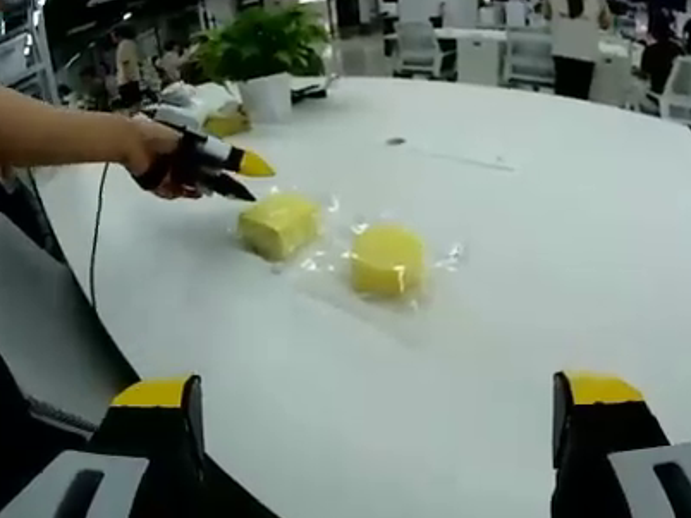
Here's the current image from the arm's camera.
(1) How wide is the round yellow silicone block from the gripper's point of view?
Solution: About 0.074m.
(2) What is the distance between the camera and the table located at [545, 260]?
Solution: About 0.375m.
(3) Determine whether the potted plant or the round yellow silicone block is closer to the camera.
Solution: The round yellow silicone block.
